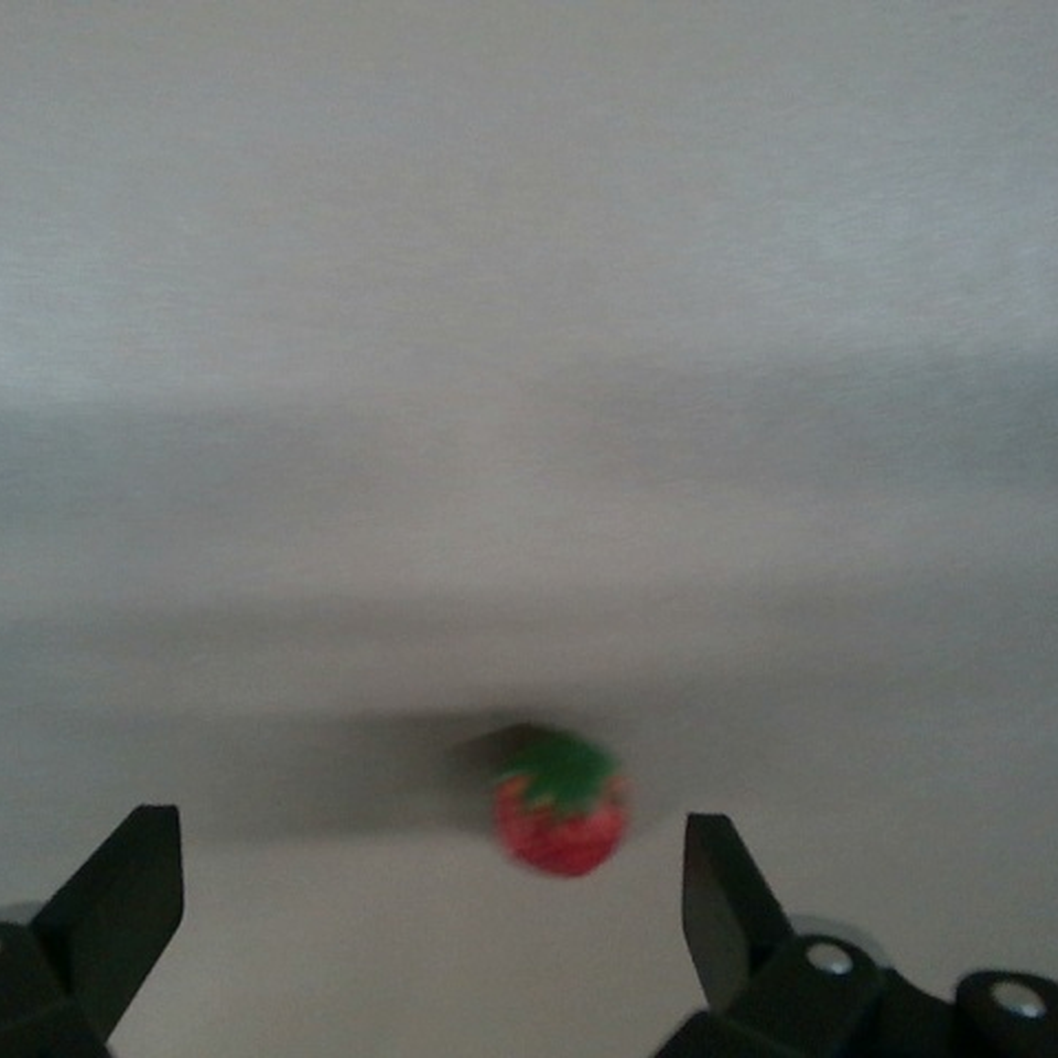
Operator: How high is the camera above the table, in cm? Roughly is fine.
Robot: Around 20 centimetres.
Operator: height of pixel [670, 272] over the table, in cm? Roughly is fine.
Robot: Around 0 centimetres.
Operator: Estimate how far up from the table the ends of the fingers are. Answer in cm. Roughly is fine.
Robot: Around 5 centimetres.
